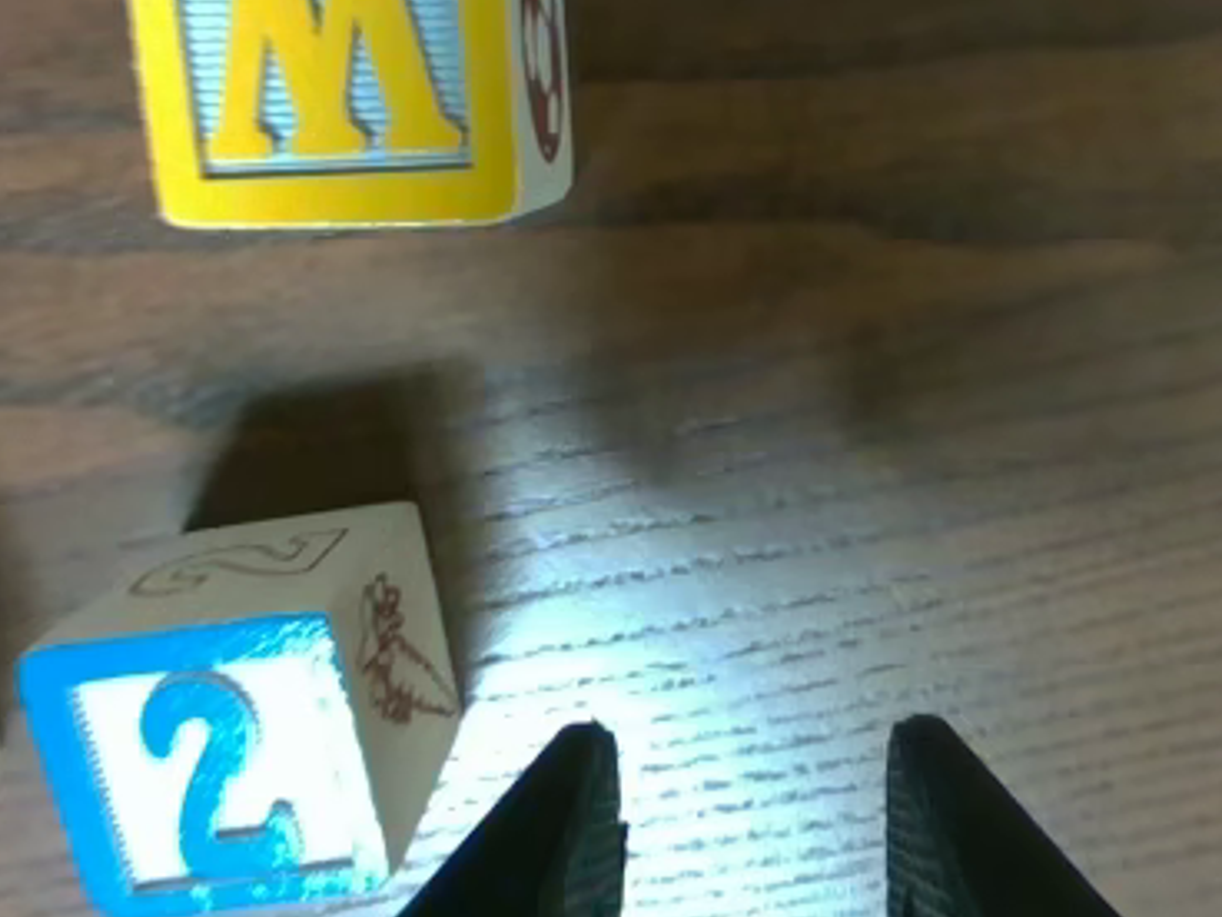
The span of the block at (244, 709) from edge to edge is 1.6 inches.
